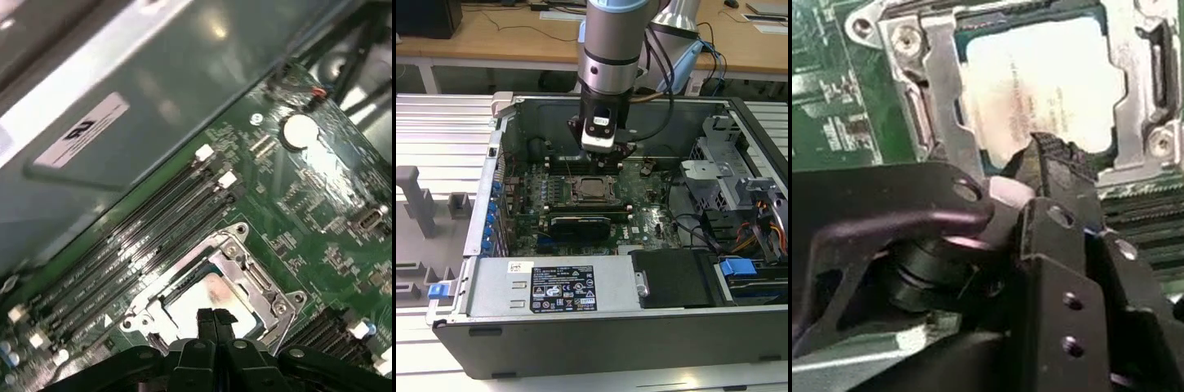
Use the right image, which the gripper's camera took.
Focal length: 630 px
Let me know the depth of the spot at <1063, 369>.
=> Around 7.6 cm.
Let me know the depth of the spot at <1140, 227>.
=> Around 21.3 cm.
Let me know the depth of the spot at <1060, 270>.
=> Around 9.9 cm.
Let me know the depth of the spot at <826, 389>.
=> Around 23.0 cm.
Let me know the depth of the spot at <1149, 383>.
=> Around 9.1 cm.
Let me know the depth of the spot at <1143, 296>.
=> Around 11.0 cm.
